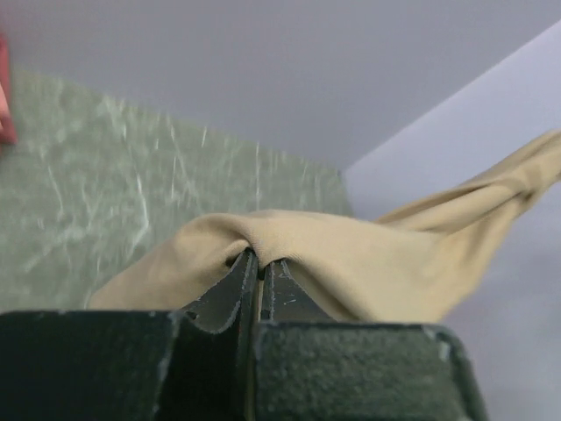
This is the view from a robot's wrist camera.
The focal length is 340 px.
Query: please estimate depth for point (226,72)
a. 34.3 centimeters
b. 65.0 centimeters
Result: b.
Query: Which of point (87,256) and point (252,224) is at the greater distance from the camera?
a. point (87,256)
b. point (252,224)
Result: a.
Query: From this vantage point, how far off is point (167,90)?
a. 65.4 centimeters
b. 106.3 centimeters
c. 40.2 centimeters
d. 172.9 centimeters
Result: a.
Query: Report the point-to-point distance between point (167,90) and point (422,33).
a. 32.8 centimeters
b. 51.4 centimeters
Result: b.
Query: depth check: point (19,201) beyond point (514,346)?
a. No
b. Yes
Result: a.
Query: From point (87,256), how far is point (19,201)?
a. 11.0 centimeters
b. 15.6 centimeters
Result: a.
